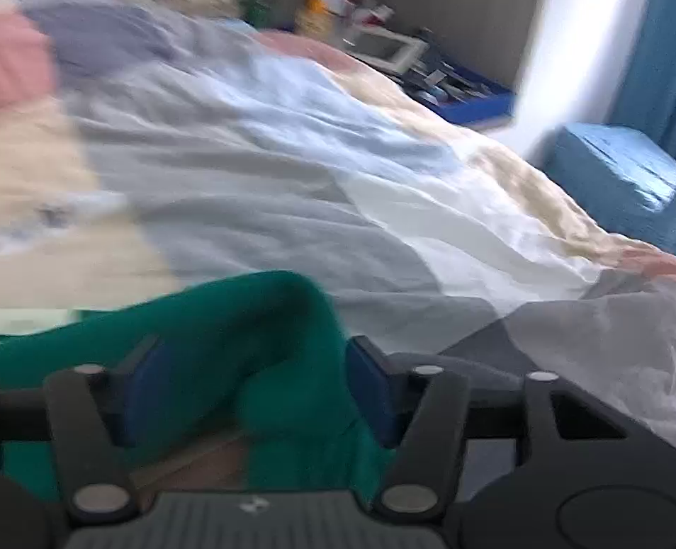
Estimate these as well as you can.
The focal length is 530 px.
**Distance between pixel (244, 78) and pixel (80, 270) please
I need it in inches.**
Around 12.3 inches

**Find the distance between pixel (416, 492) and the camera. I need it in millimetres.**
Around 63 millimetres

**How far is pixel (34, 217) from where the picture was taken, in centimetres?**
Around 32.7 centimetres

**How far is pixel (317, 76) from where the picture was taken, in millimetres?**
Around 573 millimetres

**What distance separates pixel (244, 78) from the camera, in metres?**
Around 0.527 metres

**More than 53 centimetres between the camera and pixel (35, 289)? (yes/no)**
No

